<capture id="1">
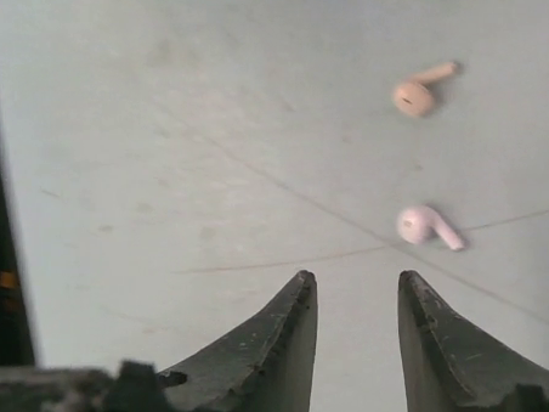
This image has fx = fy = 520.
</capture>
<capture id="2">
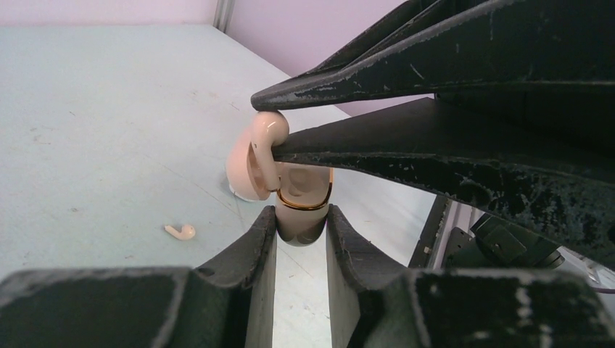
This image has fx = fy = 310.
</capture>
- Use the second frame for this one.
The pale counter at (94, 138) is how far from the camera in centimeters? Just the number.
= 38.5
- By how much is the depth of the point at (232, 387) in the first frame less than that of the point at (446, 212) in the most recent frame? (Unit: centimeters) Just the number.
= 51.3
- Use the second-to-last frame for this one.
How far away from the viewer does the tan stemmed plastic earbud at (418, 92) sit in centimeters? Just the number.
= 22.7
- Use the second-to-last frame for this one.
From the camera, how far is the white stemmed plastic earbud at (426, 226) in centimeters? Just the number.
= 23.5
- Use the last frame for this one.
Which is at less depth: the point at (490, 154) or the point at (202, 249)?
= point at (490, 154)
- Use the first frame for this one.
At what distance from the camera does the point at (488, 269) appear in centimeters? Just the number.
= 22.9
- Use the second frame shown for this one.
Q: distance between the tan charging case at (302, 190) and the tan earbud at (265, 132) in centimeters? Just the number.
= 2.8
